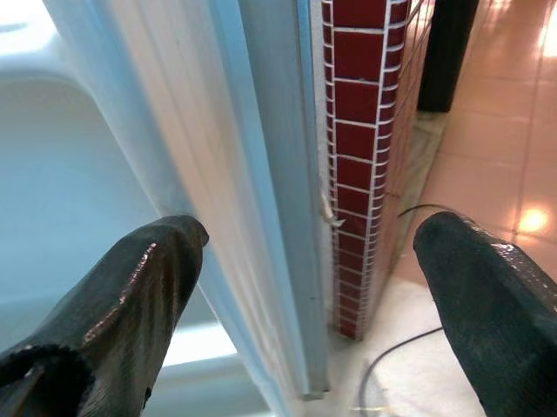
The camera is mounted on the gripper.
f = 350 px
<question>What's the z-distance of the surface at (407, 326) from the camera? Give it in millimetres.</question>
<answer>828 millimetres</answer>
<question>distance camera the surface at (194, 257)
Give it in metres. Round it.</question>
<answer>0.09 metres</answer>
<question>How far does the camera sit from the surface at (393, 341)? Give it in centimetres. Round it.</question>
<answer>81 centimetres</answer>
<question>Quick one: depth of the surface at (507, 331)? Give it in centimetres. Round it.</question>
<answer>6 centimetres</answer>
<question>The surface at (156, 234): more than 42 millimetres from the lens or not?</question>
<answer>yes</answer>
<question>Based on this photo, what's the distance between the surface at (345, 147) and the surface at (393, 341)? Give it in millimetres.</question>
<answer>576 millimetres</answer>
